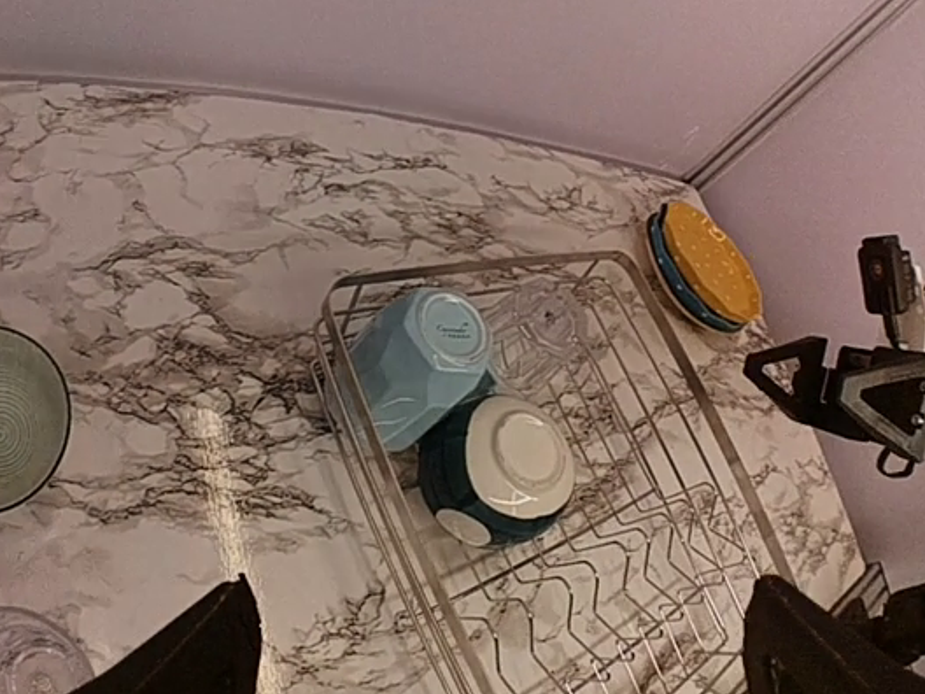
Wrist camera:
jaw tips to the rack at pixel (610, 617) forward along the gripper's pointing direction = 244 millimetres.
planar TCP move to the rack at pixel (610, 617) = 98 millimetres right / 342 millimetres down.
